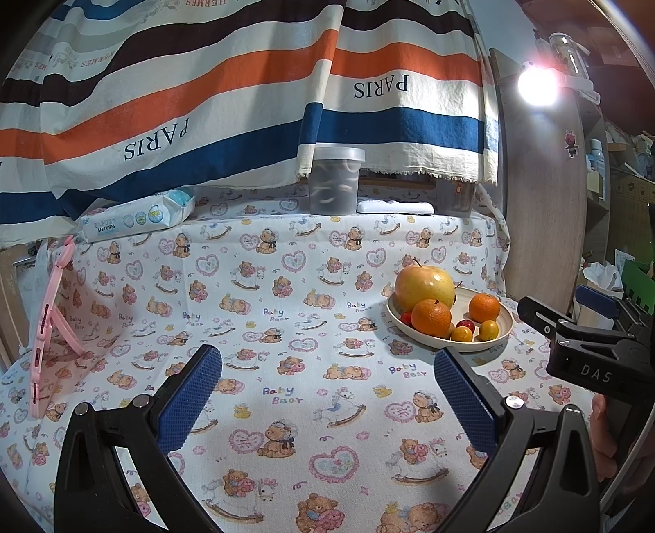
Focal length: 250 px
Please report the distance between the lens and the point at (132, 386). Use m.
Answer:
approx. 0.195 m
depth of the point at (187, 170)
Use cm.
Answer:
approx. 32.8 cm
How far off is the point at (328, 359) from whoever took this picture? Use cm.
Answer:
approx. 27.4 cm
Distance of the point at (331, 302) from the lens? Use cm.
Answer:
approx. 40.1 cm
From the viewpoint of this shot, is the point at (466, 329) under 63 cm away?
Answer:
yep
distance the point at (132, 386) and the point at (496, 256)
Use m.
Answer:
approx. 0.657 m
